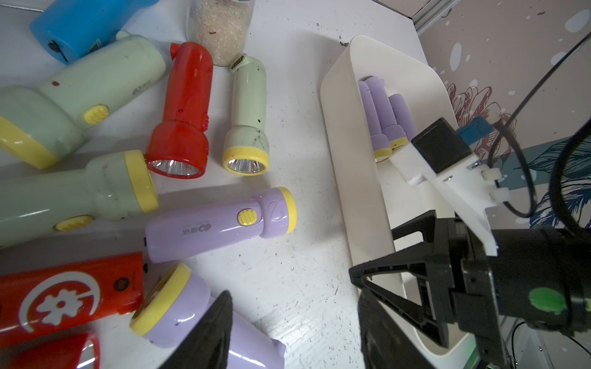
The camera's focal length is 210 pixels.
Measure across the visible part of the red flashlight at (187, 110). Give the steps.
Physical size ≈ 12.2 cm
Opposite edges: (172, 177), (202, 46)
Apparent size = √((202 - 172)² + (177 - 46)²) = 134 px
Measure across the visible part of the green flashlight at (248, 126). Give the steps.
Physical size ≈ 12.0 cm
Opposite edges: (244, 175), (254, 58)
Apparent size = √((254 - 244)² + (175 - 58)²) = 117 px
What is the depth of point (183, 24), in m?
0.233
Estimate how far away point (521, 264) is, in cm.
13.5
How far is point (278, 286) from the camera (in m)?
0.218
